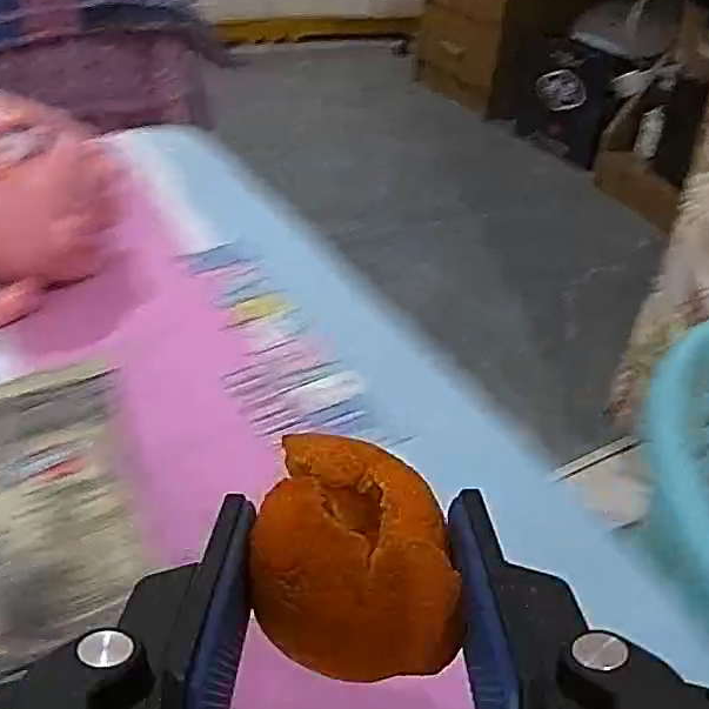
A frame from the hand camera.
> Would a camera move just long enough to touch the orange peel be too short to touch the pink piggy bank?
Yes.
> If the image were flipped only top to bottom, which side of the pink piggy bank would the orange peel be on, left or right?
Right.
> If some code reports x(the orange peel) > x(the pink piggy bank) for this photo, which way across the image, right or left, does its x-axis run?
Right.
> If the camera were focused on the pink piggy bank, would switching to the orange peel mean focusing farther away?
No.
